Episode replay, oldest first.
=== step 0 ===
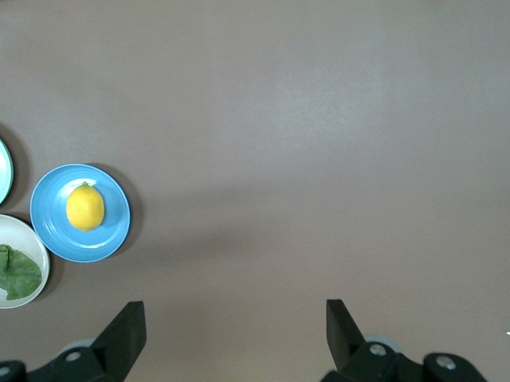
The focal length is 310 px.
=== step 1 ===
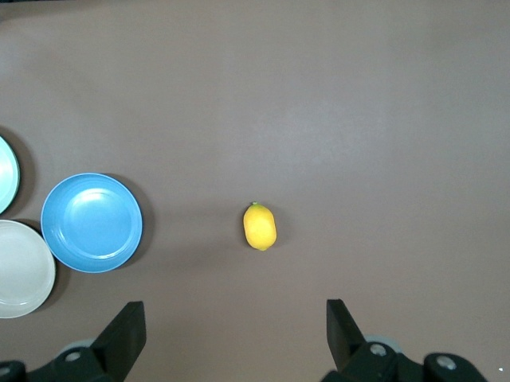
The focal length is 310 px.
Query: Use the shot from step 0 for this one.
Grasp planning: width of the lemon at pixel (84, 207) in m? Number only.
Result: 0.079
